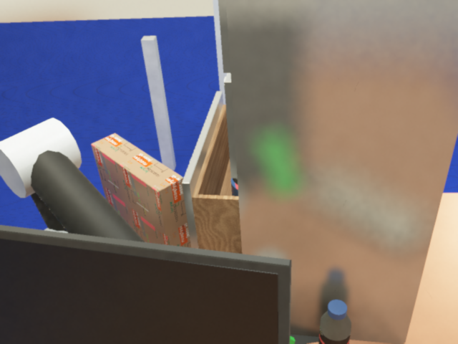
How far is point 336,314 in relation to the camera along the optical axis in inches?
29.64

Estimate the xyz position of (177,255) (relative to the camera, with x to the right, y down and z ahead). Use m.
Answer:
(-0.040, 0.065, 0.371)

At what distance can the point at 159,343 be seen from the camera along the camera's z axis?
44.7 centimetres

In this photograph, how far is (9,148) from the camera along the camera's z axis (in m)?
0.773

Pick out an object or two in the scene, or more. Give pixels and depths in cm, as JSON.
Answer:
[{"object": "bottle", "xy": [335, 324], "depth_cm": 76.4}]

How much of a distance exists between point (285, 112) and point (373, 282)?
0.338 metres

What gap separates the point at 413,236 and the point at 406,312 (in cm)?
17.2

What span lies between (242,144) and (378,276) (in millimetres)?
318

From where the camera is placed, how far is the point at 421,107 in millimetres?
582

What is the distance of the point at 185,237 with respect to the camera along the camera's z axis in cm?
85.7

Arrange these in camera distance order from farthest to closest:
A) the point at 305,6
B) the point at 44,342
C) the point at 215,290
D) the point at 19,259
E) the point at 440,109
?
1. the point at 440,109
2. the point at 305,6
3. the point at 44,342
4. the point at 19,259
5. the point at 215,290

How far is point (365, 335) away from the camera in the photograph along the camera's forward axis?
848 millimetres

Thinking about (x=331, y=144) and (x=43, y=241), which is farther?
(x=331, y=144)

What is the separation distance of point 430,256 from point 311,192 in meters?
0.476

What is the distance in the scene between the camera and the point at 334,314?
0.754m

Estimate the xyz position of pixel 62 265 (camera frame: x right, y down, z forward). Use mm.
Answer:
(-143, 80, 410)

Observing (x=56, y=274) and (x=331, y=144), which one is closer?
(x=56, y=274)

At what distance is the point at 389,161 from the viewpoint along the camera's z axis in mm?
633
